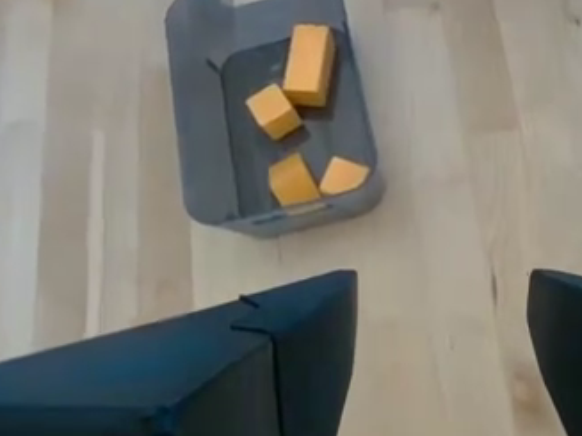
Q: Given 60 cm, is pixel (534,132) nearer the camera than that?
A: yep
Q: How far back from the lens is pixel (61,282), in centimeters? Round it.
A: 53 cm
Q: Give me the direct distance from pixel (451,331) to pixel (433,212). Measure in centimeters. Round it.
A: 9 cm
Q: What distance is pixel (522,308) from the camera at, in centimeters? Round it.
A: 41 cm
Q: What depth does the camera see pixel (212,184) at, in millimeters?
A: 469 mm
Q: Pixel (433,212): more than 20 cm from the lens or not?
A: yep
